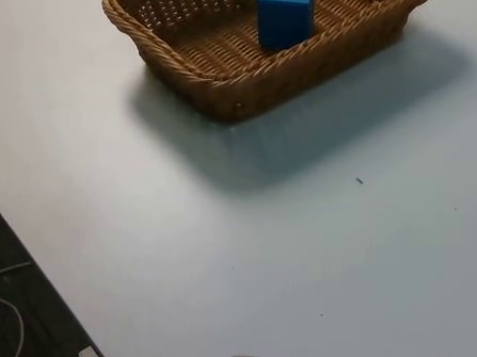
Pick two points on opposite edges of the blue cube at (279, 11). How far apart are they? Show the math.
True size ~ 5.3 cm
Edges: (258, 10), (313, 14)
Size in the image = sqrt((313 - 258)**2 + (14 - 10)**2) = 55 px
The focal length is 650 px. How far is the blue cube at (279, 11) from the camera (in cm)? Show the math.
Distance from the camera = focal length * true size / size in the image = 650 * 5.3 / 55 = 62.6 cm
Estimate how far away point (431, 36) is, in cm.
69.4
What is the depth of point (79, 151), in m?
0.57
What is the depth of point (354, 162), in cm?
56.3
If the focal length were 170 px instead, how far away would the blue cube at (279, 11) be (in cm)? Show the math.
Distance from the camera = focal length * true size / size in the image = 170 * 5.3 / 55 = 16.4 cm
